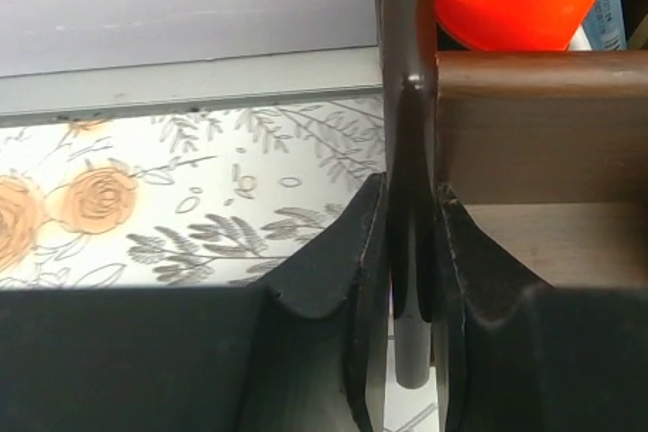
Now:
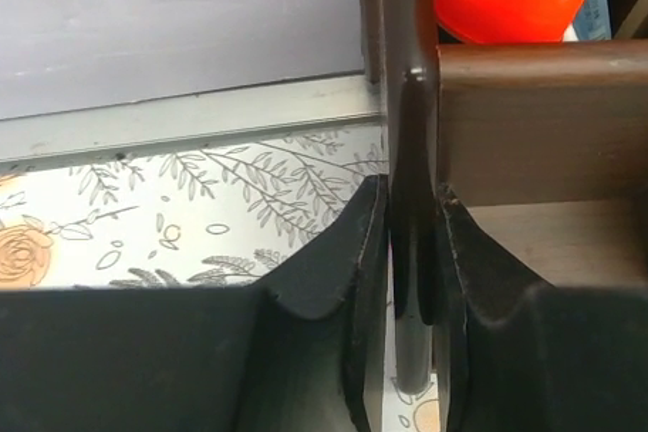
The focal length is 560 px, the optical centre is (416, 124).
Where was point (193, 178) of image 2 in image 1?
[268, 132]
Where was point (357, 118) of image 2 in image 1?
hidden
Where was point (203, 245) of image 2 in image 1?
[277, 196]
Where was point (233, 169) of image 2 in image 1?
[306, 126]
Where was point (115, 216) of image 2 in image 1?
[195, 164]
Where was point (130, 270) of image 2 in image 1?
[207, 216]
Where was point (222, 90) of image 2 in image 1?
[293, 52]
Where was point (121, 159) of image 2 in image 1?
[198, 112]
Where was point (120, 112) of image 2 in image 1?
[197, 69]
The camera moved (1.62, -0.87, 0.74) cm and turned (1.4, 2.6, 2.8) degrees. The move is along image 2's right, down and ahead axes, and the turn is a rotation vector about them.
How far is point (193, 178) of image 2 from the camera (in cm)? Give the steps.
Match in image 1: (268, 132)
Lens distortion: small
Corrected for the turn = (268, 132) rotated by (-1.4, -2.6, -2.8) degrees = (241, 154)
Disparity in x = 241 − 193 = 48 px
Pixels from centre = 241 − 416 = -175 px
Depth = (focal length × move right − pixels from centre × move ahead) / disparity = (560 × 1.62 − (-175) × 0.74) / 48 = (907.2 − (-129.5)) / 48 = 1036.7 / 48 = 21.6 cm
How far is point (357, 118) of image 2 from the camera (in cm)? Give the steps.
Match in image 1: hidden, so can't triangulate
Depth by eye ≈ 23.0 cm
